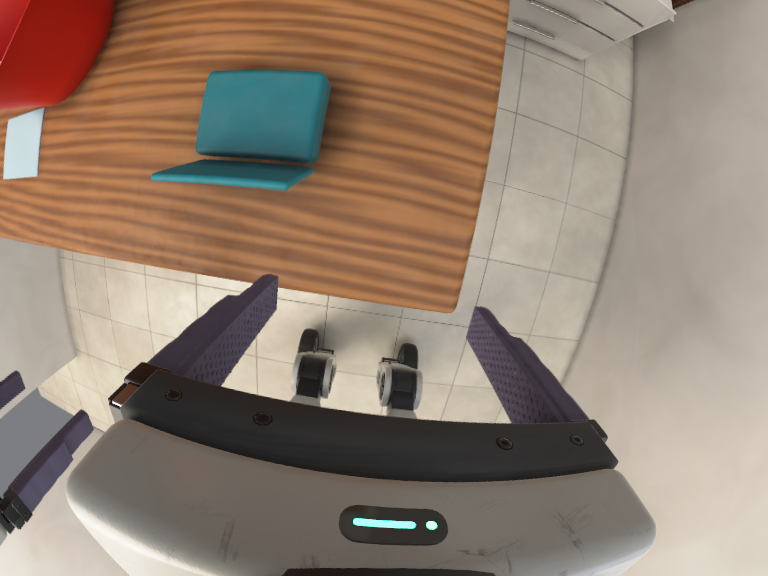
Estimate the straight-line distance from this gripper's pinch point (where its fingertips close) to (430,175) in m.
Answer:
0.215

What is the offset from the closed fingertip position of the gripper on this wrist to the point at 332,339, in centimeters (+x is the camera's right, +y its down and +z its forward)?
(-21.0, 20.3, 112.3)

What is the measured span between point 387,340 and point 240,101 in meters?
1.149

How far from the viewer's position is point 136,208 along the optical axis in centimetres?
35.4

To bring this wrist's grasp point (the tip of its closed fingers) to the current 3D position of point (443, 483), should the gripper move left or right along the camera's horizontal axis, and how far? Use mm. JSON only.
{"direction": "right", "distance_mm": 18}

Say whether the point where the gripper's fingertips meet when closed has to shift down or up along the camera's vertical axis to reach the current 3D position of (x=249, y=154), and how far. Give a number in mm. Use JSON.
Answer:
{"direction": "up", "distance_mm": 153}

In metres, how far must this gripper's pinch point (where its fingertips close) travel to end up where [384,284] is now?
0.190

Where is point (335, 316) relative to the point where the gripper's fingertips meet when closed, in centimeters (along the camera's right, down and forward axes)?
(-19.1, 10.3, 109.1)

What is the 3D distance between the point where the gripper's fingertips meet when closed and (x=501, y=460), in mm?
150

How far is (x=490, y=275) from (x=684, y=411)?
92.4 centimetres

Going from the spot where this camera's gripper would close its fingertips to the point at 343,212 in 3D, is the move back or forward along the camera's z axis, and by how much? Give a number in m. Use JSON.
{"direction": "forward", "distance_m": 0.161}

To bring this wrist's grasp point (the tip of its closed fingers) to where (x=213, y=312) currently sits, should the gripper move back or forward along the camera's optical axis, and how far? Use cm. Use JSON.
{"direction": "back", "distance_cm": 7.5}

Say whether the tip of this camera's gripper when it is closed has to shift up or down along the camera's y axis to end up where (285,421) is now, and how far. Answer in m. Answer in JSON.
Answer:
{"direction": "down", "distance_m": 0.017}

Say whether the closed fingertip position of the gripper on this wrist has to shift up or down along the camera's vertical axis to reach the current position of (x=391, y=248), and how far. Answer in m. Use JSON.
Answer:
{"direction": "up", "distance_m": 0.060}

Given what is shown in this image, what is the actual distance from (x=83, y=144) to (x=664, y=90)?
1807 mm

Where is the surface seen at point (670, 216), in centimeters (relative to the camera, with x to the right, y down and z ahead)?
(107.4, -26.8, 85.3)

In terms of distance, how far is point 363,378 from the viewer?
54.87 inches

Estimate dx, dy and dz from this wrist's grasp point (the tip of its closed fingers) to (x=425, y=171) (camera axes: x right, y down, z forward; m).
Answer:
(0.054, -0.148, 0.148)

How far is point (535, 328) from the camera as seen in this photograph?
4.394 ft

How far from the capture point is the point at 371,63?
31.3 cm
